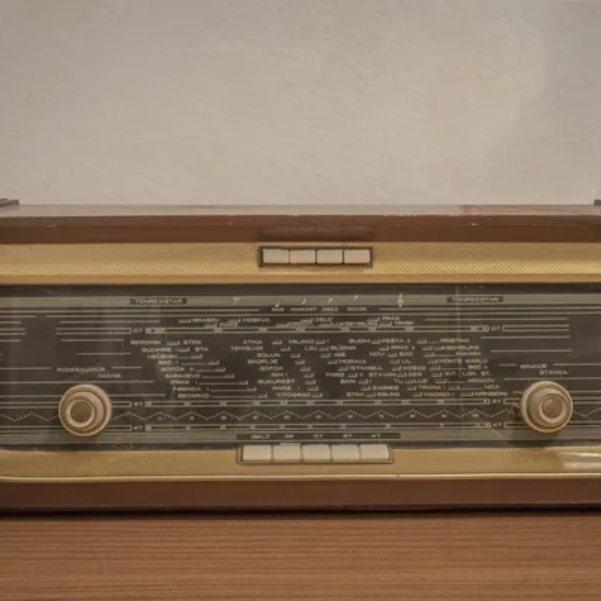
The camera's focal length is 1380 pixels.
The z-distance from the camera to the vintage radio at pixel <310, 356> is 103.3 cm.
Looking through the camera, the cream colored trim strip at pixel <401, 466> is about 102.0 cm away.
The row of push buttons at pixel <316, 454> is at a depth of 101.7 cm.
